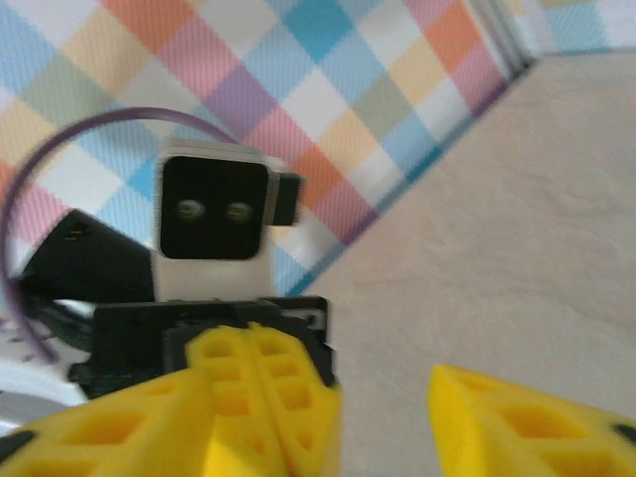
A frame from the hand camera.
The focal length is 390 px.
The distance from the camera to the spot at (80, 96) is 56.2 cm.
The distance from the camera to the spot at (562, 225) is 43.0 cm.
The distance from the camera to the spot at (309, 121) is 66.8 cm.
